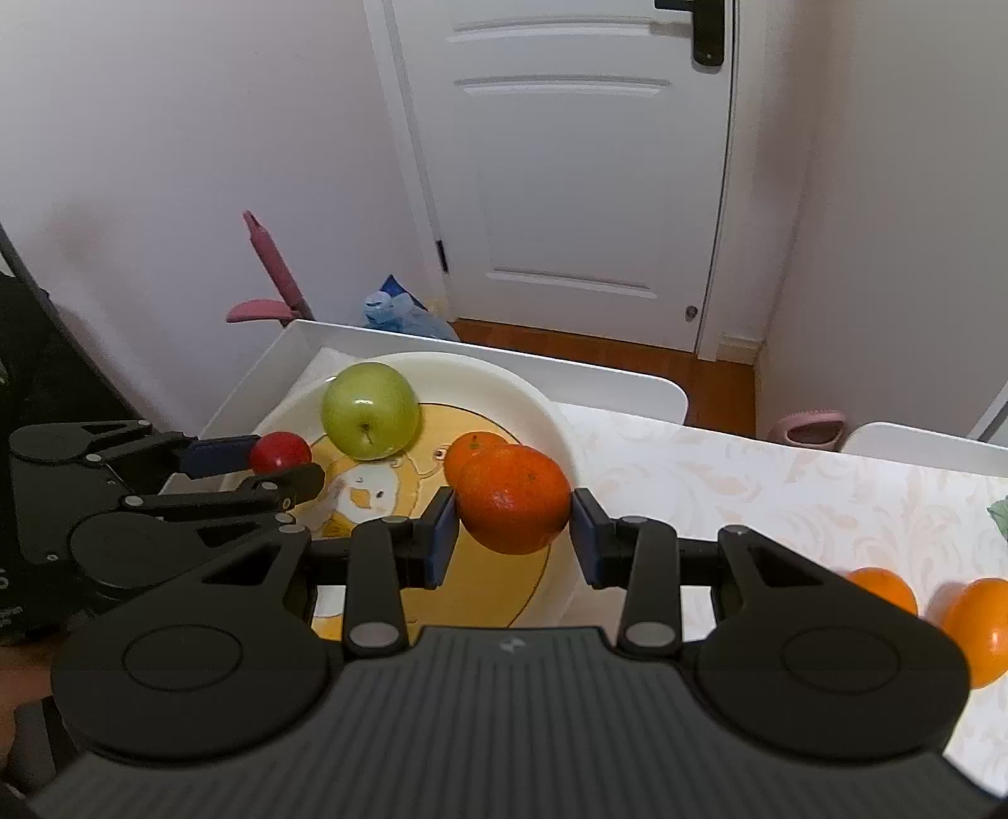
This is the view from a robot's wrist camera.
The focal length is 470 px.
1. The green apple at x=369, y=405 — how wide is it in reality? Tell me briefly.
My estimate is 5.2 centimeters.
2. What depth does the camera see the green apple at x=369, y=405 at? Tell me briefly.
About 23.4 centimeters.
